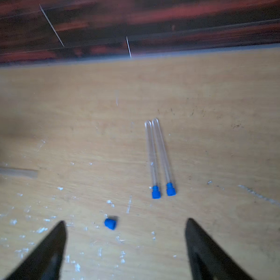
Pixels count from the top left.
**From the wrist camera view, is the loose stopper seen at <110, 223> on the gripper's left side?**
yes

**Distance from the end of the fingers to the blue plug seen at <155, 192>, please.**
216 mm

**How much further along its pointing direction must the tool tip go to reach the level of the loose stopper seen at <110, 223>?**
131 mm

